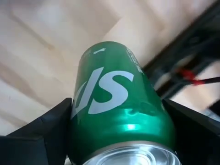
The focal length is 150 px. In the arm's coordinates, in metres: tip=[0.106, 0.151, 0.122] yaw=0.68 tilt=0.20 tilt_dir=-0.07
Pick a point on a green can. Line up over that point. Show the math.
Green can: at (114, 105)
Going straight down, the gripper lands at: (123, 106)
Gap right in the image ≈ -0.012 m
Gap up in the image ≈ 0.024 m
Image right, in the arm's axes = (cos(yaw), sin(yaw)) = (cos(0.68), sin(0.68)) = (0.778, 0.629)
Image up, in the arm's axes = (-sin(yaw), cos(yaw)) = (-0.629, 0.778)
Move = gap right × image right + gap up × image up = -0.012 × (0.778, 0.629) + 0.024 × (-0.629, 0.778) = (-0.024, 0.011) m
Goal = tip + move = (0.106, 0.151) + (-0.024, 0.011) = (0.082, 0.162) m
Length of the move = √((-0.024)² + 0.011²) = 0.026 m
Lined up already (within 0.02 m)? 0.026 ≥ 0.02, so no
